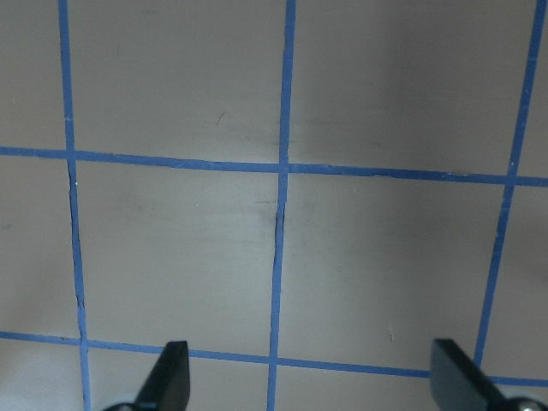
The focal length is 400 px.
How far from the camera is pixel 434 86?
403 millimetres

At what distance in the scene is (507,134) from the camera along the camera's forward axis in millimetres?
408

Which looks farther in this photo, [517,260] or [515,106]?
[517,260]

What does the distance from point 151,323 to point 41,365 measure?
16.8 centimetres

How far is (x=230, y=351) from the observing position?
1.601 ft

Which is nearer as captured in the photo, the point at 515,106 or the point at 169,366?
the point at 169,366

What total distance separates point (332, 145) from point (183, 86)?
0.171 meters

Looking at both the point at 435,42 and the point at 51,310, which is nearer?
the point at 435,42

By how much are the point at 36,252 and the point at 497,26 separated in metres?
0.565

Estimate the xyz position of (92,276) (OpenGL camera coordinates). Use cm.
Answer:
(-22.4, -8.6, -47.9)

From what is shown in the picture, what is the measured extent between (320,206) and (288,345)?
177 millimetres

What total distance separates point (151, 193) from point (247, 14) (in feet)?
0.720

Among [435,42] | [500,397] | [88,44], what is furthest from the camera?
[88,44]

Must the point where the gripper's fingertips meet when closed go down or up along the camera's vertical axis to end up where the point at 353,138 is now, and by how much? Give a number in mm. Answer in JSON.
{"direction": "up", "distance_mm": 129}

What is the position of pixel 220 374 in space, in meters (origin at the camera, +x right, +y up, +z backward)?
(-0.072, -0.213, -0.496)

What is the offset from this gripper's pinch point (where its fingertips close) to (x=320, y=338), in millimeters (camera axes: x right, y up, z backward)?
(40, -102, -314)

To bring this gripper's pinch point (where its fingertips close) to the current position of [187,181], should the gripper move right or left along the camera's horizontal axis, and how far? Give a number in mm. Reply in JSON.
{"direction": "left", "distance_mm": 113}

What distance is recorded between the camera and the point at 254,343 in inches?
19.01

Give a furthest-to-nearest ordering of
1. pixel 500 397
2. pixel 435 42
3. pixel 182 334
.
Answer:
pixel 182 334
pixel 435 42
pixel 500 397

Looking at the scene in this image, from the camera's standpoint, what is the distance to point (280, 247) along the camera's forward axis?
0.454m

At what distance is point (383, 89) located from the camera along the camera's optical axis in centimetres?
40.7

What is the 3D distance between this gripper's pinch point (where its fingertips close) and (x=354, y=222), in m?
0.292

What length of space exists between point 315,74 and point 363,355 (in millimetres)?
330

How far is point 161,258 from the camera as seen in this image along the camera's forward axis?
46.7cm

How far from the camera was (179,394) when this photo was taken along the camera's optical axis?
13.3 centimetres

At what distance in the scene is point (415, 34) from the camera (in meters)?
0.394

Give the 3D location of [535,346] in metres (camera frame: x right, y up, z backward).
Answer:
(0.299, -0.164, -0.457)
